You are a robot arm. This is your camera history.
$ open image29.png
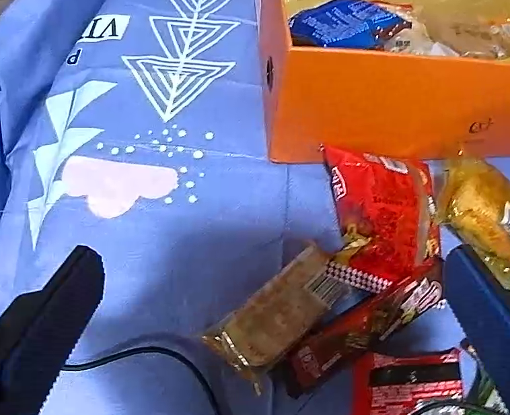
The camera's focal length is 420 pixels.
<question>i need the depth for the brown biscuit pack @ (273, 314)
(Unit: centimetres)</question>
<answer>around 24.2 cm</answer>
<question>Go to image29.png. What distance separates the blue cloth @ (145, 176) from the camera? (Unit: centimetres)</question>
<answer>around 30.5 cm</answer>
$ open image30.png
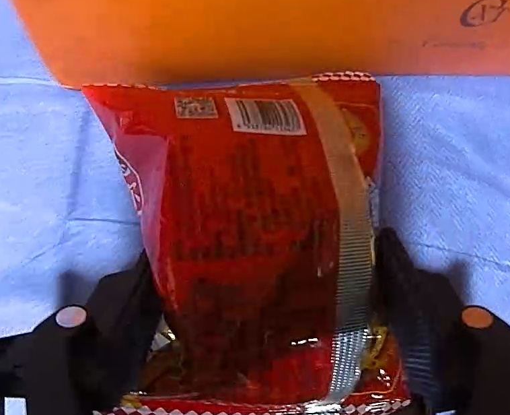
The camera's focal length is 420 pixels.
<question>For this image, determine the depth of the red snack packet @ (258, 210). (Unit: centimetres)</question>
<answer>around 9.6 cm</answer>
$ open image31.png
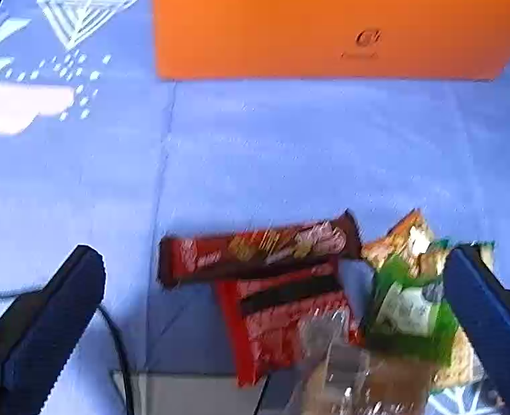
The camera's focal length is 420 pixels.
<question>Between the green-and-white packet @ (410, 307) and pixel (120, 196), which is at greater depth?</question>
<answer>pixel (120, 196)</answer>
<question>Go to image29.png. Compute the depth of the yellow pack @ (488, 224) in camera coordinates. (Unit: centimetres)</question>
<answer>around 25.9 cm</answer>
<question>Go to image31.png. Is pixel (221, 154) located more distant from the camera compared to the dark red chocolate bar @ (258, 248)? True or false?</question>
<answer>true</answer>
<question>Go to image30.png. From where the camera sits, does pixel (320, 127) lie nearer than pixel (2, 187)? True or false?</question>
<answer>true</answer>
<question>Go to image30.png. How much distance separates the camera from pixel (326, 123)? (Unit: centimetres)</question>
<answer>around 11.3 cm</answer>
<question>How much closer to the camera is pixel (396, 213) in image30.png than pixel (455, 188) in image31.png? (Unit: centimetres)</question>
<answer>15.0 cm</answer>
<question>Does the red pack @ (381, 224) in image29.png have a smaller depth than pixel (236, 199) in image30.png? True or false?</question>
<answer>false</answer>
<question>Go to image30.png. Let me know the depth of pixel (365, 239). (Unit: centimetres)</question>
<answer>around 10.2 cm</answer>
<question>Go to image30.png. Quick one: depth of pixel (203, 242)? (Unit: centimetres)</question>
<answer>around 9.2 cm</answer>
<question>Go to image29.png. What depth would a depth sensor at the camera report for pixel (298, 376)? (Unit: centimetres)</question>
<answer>around 23.4 cm</answer>
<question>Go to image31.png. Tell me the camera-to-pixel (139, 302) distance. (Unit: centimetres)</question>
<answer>around 24.1 cm</answer>
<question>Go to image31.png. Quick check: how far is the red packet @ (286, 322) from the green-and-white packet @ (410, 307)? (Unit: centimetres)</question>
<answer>around 6.8 cm</answer>
